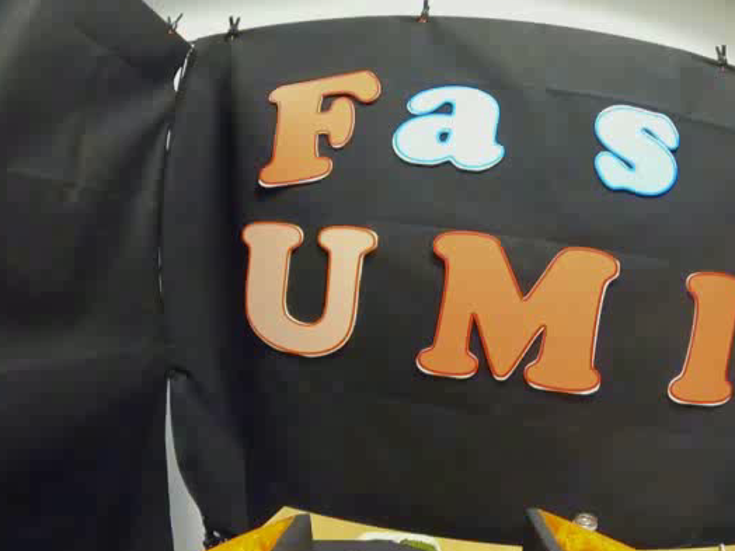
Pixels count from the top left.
Give me the range from the camera to the spot at pixel (321, 14). Measure in meters. -> 1.049 m
Farther one, the spot at pixel (397, 450) or the spot at pixel (254, 330)? -> the spot at pixel (254, 330)
Estimate, in the real 3D scene, the distance from the spot at pixel (487, 10) to the spot at pixel (467, 233). Measure in meters. -> 0.703 m
camera to the spot at pixel (51, 170) distance pls
Measure in meters. -> 0.713 m
Taking 0.4 m as the threshold, is the spot at pixel (487, 10) beyond it from the camera? -> yes
Is it more than 1.3 m from the camera to the spot at pixel (450, 184)? -> no
How far away from the viewer does the spot at pixel (467, 233) sit? Measure in meters. -> 0.860 m
